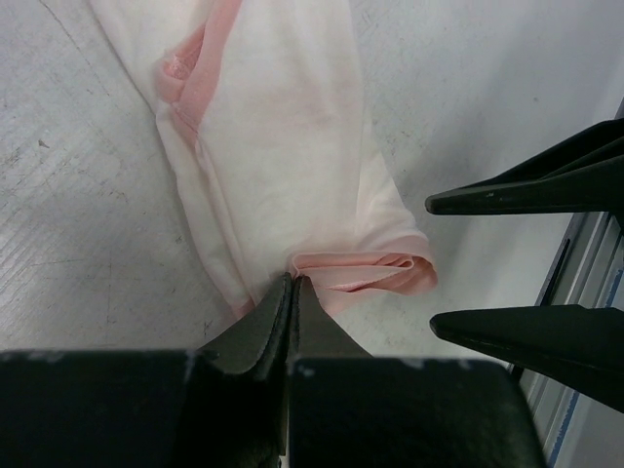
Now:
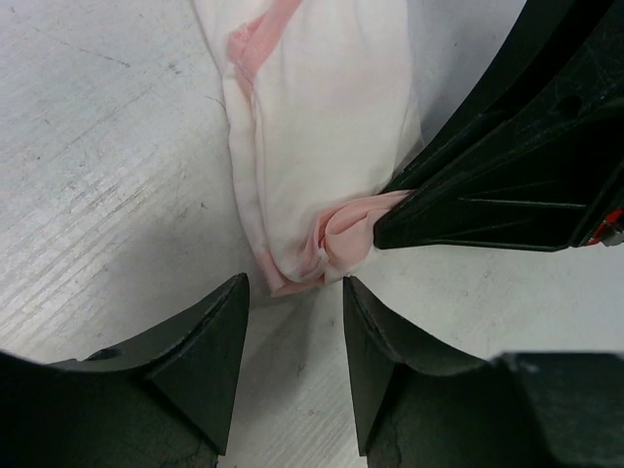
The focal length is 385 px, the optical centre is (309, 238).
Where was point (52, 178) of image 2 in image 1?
out of view
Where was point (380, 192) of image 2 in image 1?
moved
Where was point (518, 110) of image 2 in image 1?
moved
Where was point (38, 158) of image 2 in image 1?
out of view
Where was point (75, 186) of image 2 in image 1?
out of view
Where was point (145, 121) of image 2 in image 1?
out of view
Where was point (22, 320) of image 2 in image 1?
out of view
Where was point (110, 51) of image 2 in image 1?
out of view
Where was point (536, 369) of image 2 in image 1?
on the gripper
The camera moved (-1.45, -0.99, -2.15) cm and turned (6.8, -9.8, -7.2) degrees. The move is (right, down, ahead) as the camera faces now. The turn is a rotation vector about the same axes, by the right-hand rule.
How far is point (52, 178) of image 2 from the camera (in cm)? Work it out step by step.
Same point in image 1: out of view, so can't triangulate
Estimated depth ≈ 13.1 cm
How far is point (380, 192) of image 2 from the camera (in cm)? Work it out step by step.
Same point in image 1: it moved, so can't triangulate
Estimated depth ≈ 17.3 cm
